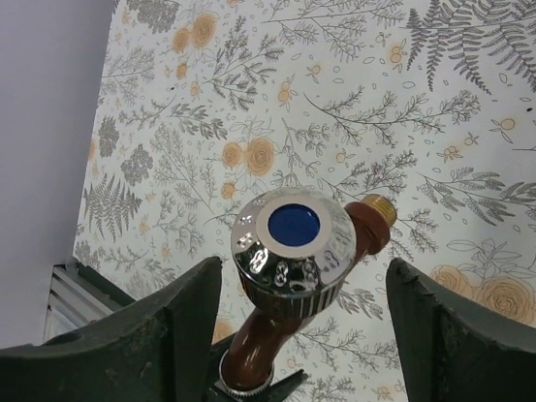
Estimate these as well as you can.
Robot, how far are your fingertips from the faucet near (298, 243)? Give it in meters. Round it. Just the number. 0.02
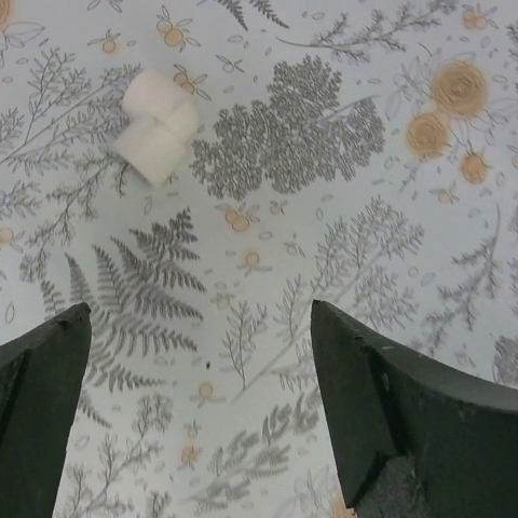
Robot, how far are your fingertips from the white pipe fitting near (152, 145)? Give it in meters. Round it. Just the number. 0.13
